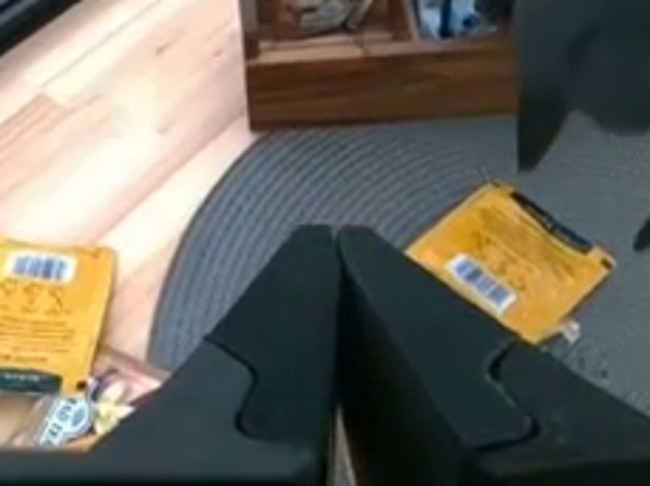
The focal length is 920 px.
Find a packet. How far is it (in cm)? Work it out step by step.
Location: (495, 248)
Opposite edges: (447, 213), (575, 303)
Size in the image = √((575 − 447)² + (303 − 213)²) = 156 px
True size ≈ 6.6 cm
Distance from the camera = focal length × true size ÷ size in the image = 920 × 6.6 ÷ 156 = 38.9 cm
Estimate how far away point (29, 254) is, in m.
0.415
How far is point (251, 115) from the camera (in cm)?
45.4
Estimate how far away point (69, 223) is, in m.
0.435
